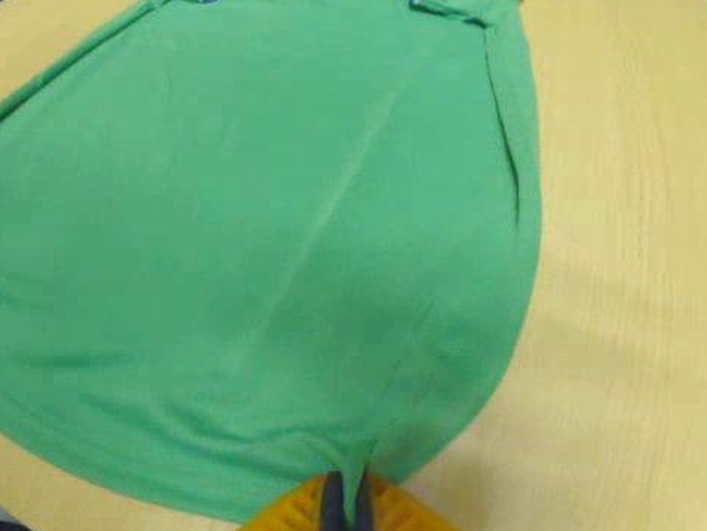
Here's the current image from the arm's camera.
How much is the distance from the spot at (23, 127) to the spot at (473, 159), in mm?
310mm or so.
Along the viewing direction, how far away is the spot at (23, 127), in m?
The depth is 0.277m.
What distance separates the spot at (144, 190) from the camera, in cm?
Around 23.4cm.
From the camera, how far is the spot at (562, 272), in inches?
Around 7.7in.
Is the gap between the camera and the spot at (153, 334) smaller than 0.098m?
No.
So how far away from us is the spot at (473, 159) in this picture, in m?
Depth: 0.233m.
